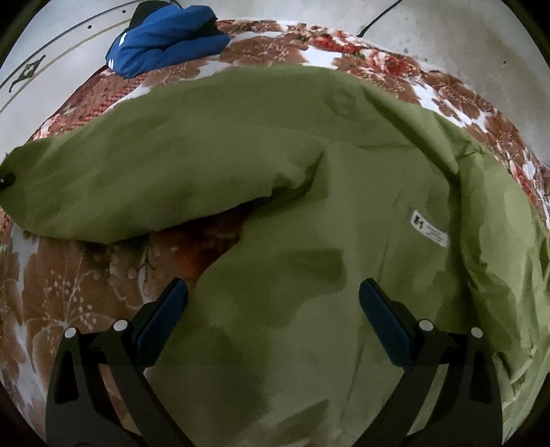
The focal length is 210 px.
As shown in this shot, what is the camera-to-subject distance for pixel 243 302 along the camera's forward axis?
115mm

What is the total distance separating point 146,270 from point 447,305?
0.249 m

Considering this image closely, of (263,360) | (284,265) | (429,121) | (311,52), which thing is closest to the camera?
(263,360)

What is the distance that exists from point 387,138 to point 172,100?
25.6 centimetres

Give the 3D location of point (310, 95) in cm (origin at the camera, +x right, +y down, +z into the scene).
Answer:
(3.9, -14.0, 20.0)

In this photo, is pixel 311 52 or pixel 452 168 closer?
pixel 452 168

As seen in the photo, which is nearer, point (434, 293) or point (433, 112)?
point (434, 293)

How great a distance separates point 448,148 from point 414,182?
0.323 feet

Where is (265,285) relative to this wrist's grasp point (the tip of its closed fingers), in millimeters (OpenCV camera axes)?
(-7, 0, -9)

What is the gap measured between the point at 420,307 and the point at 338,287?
7.4 cm

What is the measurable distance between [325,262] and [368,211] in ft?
0.214

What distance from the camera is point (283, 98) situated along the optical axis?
196 millimetres

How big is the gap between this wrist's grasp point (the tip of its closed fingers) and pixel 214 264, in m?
0.041

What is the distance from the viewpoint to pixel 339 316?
0.117 meters

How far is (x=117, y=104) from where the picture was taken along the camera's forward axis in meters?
0.269

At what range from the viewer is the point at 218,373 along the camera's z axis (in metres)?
0.091

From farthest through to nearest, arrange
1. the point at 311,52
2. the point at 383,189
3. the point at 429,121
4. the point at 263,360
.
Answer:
the point at 311,52
the point at 429,121
the point at 383,189
the point at 263,360

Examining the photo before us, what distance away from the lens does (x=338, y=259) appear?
13.1 centimetres

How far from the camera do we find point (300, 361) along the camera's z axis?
3.92 inches

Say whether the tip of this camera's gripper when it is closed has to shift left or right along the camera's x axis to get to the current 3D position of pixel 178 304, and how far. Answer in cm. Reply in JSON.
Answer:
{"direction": "left", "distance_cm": 4.9}

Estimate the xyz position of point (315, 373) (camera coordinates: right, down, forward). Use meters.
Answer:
(0.023, 0.086, 0.097)

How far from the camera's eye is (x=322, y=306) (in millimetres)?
118

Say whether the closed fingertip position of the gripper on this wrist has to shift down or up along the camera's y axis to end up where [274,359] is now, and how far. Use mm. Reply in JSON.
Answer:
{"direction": "down", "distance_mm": 38}

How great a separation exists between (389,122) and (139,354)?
11.84 inches

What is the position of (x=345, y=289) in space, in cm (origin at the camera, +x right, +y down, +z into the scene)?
(4.6, 4.3, 12.6)

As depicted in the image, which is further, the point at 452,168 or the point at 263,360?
the point at 452,168

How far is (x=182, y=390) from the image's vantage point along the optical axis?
8.2 cm
